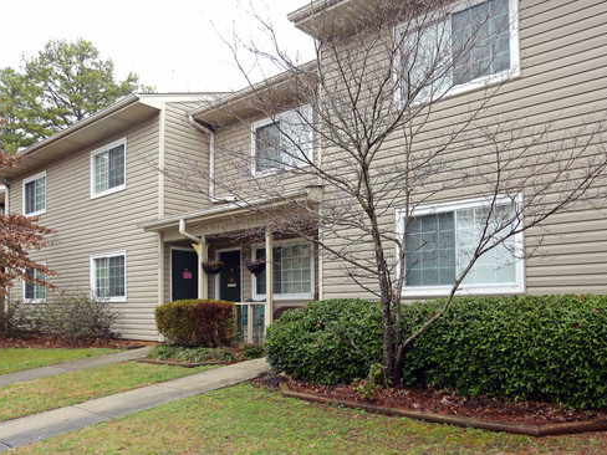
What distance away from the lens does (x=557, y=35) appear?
677 centimetres

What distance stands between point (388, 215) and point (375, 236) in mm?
2536

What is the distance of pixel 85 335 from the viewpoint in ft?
42.6

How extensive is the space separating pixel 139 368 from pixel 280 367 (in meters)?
3.23

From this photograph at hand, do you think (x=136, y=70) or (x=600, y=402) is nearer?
(x=600, y=402)

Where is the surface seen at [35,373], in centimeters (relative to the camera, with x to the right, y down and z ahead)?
(-462, 253, 926)

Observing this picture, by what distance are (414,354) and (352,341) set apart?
77 cm

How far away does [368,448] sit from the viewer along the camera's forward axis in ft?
14.4

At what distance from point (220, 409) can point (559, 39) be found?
6372mm

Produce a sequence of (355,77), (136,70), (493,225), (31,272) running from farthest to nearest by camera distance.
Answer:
(136,70) → (31,272) → (493,225) → (355,77)

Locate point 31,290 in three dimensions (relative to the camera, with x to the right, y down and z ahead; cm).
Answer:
(-883, 205, 1746)

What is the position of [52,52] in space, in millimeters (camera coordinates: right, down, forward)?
(-14607, -10213, 31243)

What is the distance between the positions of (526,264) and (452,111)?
2523 millimetres

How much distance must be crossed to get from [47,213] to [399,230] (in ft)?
42.8

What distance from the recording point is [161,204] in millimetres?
12719

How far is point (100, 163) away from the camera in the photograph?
49.5ft

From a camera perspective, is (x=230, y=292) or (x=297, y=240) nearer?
(x=297, y=240)

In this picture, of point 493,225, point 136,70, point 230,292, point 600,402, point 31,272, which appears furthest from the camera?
point 136,70

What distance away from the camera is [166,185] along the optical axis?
42.0ft

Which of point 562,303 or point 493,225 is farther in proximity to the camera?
point 493,225

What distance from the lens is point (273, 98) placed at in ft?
23.0

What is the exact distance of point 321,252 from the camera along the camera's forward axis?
7489 millimetres

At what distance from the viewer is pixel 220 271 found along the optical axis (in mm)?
12778
